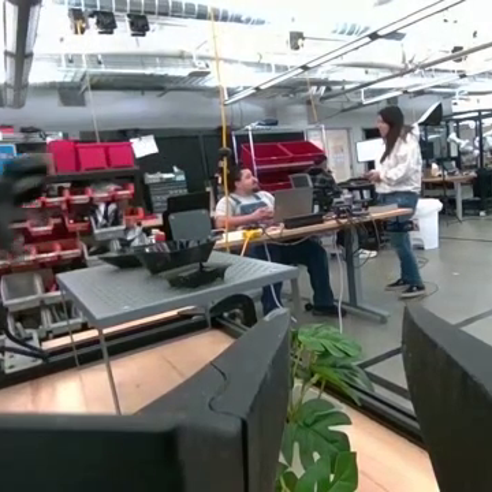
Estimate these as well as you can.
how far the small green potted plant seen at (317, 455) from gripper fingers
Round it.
27 centimeters.
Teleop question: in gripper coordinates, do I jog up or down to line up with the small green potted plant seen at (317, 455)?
Down.
